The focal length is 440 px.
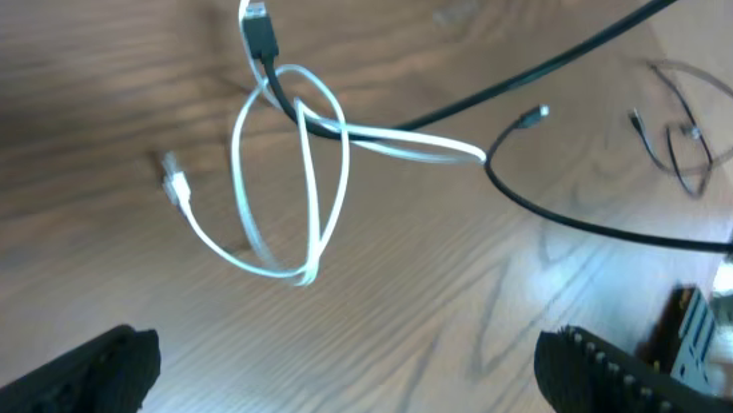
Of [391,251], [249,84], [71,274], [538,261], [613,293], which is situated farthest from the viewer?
[613,293]

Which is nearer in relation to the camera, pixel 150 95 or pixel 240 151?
pixel 150 95

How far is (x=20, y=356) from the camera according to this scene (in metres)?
0.191

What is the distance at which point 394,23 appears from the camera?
0.388 metres

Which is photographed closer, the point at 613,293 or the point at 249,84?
the point at 249,84

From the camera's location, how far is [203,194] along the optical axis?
256mm

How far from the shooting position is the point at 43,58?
0.732 ft

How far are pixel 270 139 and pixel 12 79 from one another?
14.1 cm

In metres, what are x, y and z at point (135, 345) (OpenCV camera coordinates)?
(-0.049, 0.029, 0.090)

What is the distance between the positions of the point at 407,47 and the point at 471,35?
0.100 meters

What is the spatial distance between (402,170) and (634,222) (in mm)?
370

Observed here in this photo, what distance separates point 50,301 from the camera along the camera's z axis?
20.1 cm

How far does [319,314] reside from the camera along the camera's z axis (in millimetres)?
280

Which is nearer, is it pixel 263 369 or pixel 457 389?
pixel 263 369

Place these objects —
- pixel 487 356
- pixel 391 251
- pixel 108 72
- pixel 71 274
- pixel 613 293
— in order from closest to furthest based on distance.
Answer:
pixel 71 274 < pixel 108 72 < pixel 391 251 < pixel 487 356 < pixel 613 293

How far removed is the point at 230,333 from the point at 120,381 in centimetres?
16.9

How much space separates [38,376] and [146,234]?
0.180m

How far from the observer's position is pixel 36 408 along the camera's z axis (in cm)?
6.2

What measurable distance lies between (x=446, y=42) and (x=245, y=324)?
324 mm

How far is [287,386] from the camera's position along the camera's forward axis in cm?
25.7

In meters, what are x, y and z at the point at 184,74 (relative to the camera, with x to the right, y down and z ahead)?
(-0.114, -0.083, 0.266)

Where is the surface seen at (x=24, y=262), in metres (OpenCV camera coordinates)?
(-0.163, 0.027, 0.199)

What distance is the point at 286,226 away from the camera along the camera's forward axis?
28.1cm
